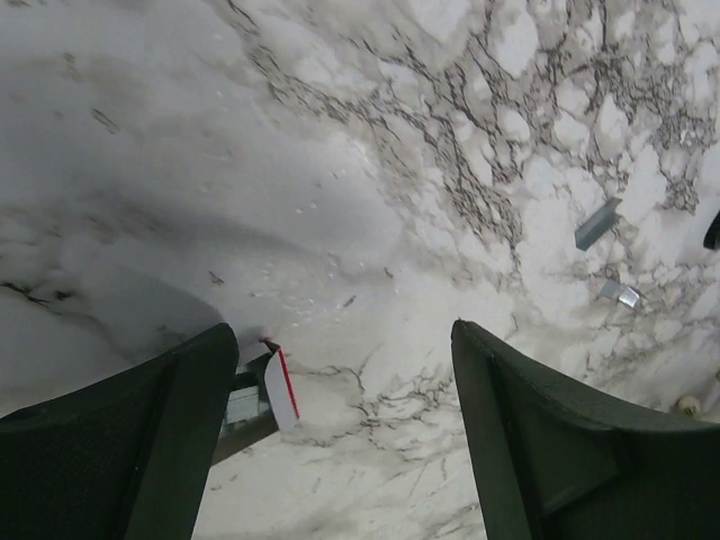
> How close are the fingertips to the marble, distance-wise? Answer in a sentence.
The marble is 0.054 m away.
